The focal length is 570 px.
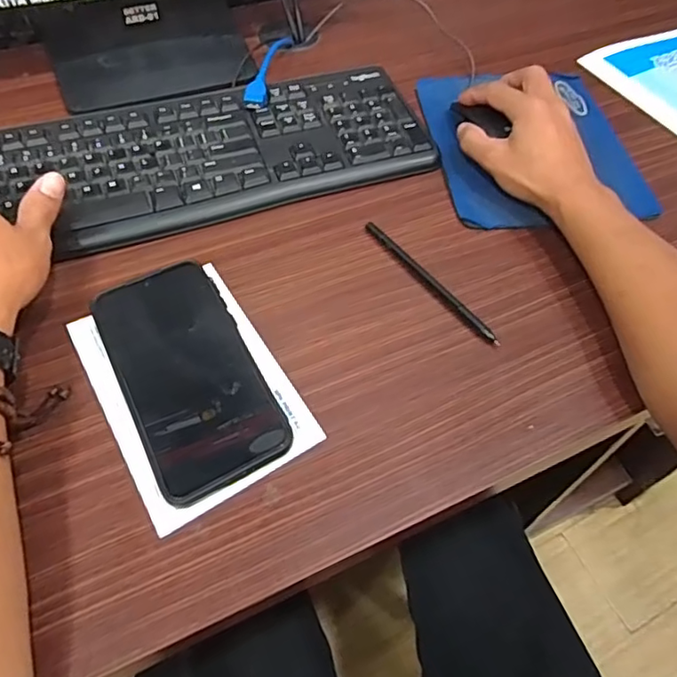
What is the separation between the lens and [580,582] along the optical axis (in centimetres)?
105.6

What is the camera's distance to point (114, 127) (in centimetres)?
48.0

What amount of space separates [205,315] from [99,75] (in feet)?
1.03

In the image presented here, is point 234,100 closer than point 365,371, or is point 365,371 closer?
point 365,371

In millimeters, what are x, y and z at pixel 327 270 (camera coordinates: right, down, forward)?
(-9, -53, 426)

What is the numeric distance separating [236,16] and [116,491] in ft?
1.76

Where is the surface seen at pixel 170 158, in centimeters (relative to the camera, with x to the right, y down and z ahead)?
(-14.1, -15.1, 46.3)

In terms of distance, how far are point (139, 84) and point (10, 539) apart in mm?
408

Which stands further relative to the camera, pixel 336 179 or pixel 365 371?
pixel 336 179

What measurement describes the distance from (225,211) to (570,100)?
36.9 centimetres

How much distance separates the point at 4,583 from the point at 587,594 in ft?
3.40

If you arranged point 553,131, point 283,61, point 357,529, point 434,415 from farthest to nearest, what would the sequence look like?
1. point 283,61
2. point 553,131
3. point 434,415
4. point 357,529

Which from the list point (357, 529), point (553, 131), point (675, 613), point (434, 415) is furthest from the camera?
point (675, 613)

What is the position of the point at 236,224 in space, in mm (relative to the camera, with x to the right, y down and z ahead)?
(-82, -93, 450)

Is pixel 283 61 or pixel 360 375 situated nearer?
pixel 360 375

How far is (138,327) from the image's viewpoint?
1.230 feet

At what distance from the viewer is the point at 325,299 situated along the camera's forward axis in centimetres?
41.1

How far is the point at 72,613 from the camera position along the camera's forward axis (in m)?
0.30

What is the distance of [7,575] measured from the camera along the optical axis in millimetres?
278

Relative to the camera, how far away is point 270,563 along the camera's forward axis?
31.7 centimetres

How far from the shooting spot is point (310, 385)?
1.226ft

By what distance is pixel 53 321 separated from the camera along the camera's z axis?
0.39 meters

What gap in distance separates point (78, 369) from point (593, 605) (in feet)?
3.33
